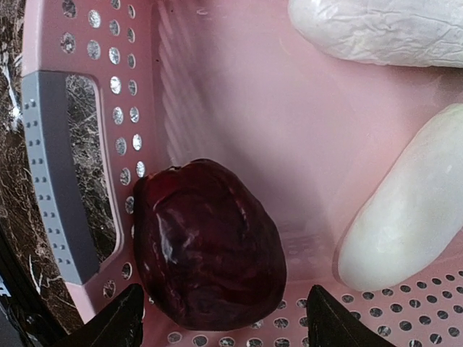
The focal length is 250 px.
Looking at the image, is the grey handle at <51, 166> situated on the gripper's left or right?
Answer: Left.
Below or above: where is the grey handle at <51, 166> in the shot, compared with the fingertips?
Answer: Above.
